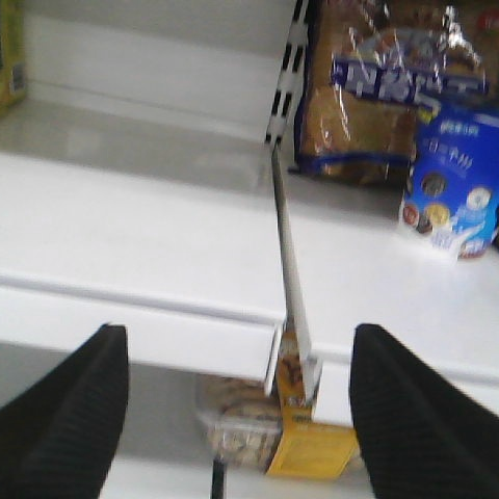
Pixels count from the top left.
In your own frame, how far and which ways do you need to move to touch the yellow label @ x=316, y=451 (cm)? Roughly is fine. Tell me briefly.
7 cm right, 29 cm down and 28 cm forward to get there.
